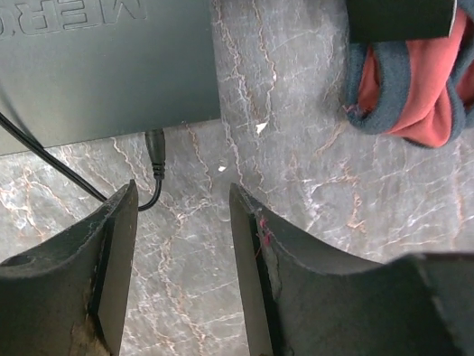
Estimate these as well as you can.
Operator: Distance between end-effector fingertips and the red cloth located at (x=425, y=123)? Use a full sentence.
Robot: From the end effector fingertips to the red cloth it is 117 mm.
